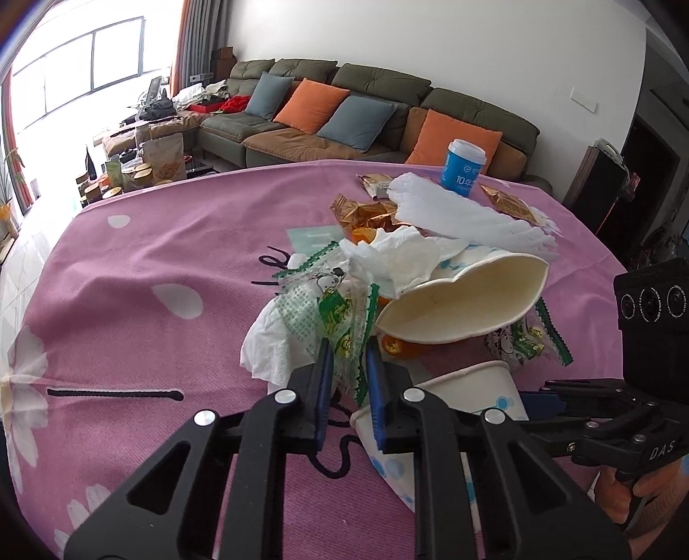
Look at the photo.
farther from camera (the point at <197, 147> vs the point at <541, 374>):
the point at <197, 147>
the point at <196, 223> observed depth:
20.2 centimetres
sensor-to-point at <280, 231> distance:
21.8 centimetres
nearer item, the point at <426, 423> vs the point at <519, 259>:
the point at <426, 423>
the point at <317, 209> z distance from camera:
24.9 centimetres
